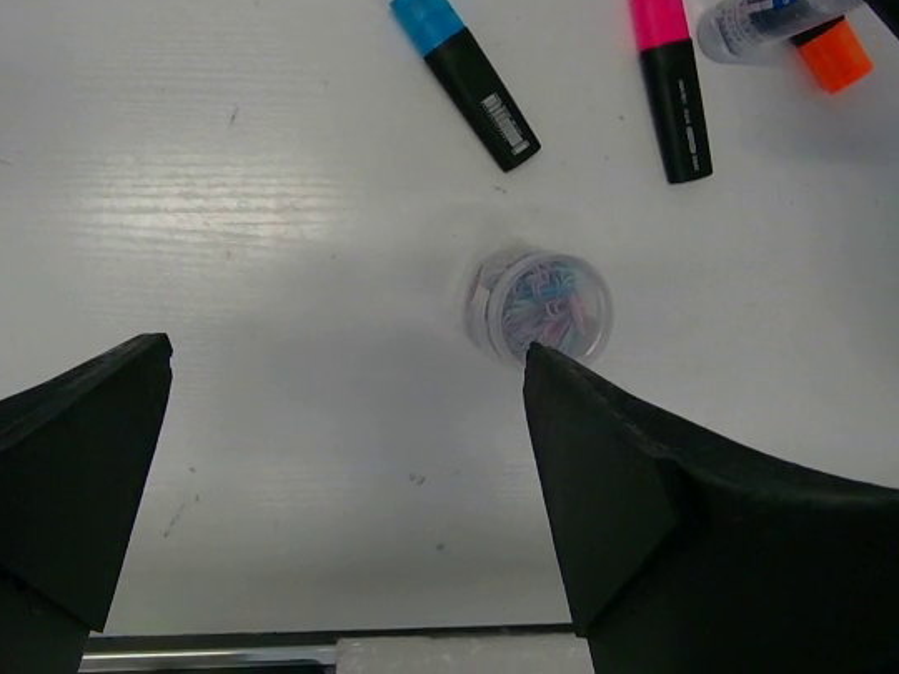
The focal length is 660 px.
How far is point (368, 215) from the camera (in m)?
0.340
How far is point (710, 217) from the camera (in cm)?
35.8
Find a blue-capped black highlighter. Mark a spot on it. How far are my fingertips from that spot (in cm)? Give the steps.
Where the fingertips would meet: at (342, 353), depth ≈ 14.9 cm
Blue-capped black highlighter: at (442, 37), depth ≈ 32.3 cm
Forward = object depth - fingertip depth = 32.3 - 14.9 = 17.4 cm
Right of the fingertips ≈ 4.2 cm
Down from the fingertips ≈ -13.7 cm
Total distance = √(forward² + right² + down²) = √(17.4² + 4.2² + (-13.7)²) = 22.5 cm
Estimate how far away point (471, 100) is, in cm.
32.9
